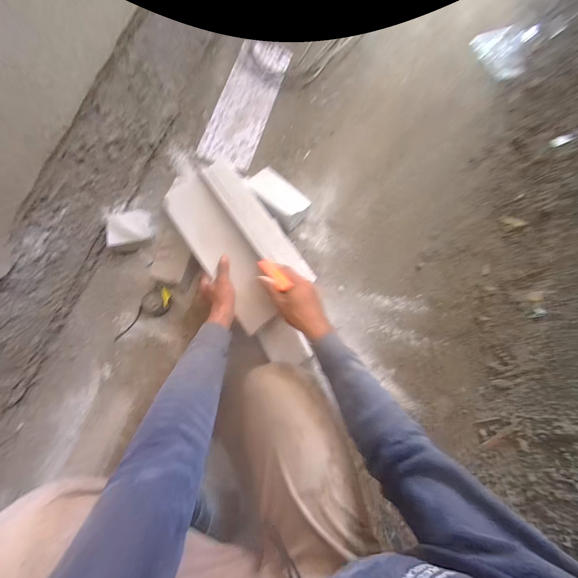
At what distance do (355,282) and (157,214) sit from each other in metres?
0.665

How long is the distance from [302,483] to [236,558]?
0.147 m

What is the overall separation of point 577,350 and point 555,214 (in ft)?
1.341

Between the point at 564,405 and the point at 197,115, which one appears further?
the point at 197,115

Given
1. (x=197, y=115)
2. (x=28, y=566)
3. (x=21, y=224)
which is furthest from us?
(x=197, y=115)

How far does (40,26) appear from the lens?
442mm

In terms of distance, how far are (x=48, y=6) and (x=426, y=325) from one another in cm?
108.1

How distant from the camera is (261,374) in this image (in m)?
0.449

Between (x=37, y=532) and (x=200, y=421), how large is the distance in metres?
0.163

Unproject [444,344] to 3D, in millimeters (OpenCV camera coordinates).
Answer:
(446, 159, 705)

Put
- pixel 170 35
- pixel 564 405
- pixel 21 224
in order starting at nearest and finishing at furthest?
1. pixel 21 224
2. pixel 564 405
3. pixel 170 35

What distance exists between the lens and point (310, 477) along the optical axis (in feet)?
1.209

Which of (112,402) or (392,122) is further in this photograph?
(392,122)

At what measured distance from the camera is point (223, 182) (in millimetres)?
608

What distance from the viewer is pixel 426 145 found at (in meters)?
0.787

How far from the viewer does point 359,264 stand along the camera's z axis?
75.4 cm

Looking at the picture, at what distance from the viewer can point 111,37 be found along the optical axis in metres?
0.564

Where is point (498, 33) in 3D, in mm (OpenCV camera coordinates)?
(794, -973, 933)

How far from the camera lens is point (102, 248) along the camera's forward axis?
0.743 metres

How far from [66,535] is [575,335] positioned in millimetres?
1003

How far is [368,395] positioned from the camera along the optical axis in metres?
0.380

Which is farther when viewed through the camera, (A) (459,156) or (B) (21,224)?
(A) (459,156)

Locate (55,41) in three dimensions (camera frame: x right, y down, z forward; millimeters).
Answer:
(-446, -474, 470)
